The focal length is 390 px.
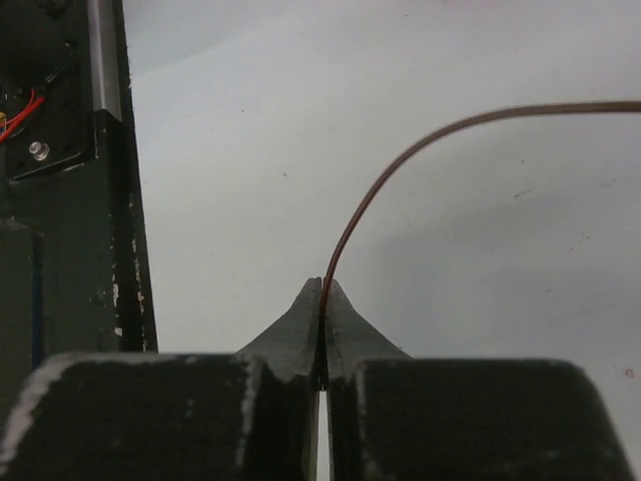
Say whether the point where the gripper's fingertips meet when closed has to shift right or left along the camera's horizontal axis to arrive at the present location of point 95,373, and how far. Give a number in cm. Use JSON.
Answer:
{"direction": "left", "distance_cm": 1.8}

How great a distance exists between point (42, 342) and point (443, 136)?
29.2 centimetres

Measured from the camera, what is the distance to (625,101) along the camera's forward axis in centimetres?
22.9

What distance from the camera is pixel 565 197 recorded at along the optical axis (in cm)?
21.9

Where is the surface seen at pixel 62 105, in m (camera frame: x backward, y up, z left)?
(-0.306, 0.102, 0.206)

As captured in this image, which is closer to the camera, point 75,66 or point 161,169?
point 161,169

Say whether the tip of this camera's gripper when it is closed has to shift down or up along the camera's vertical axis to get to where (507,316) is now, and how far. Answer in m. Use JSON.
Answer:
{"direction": "down", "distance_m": 0.026}

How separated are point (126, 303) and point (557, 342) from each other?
0.844 ft

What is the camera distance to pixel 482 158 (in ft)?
0.773

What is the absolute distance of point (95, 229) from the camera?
27.1cm

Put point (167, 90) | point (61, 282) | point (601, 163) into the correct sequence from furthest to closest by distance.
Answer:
point (167, 90) → point (61, 282) → point (601, 163)

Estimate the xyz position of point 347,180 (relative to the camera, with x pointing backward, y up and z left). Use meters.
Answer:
(-0.249, 0.035, -0.015)

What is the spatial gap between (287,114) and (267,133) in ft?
0.063

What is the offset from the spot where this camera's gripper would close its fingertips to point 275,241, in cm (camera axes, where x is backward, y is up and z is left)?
(-9.7, 1.4, 2.9)

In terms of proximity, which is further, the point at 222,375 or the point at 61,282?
the point at 61,282

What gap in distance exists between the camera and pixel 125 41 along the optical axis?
0.330 m

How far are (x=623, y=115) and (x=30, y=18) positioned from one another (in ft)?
1.337

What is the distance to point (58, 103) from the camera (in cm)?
30.7

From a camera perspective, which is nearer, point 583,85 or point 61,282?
point 583,85

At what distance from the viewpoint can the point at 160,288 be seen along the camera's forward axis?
253mm

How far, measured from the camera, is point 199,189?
0.269m

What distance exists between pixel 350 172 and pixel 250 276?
90 millimetres

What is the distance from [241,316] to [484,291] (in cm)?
14.1

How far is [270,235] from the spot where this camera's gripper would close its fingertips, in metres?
0.105

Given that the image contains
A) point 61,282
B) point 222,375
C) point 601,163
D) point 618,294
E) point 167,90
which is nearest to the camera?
point 222,375

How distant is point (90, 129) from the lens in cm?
29.6

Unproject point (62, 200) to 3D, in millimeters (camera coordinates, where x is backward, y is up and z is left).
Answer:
(-284, 25, 191)
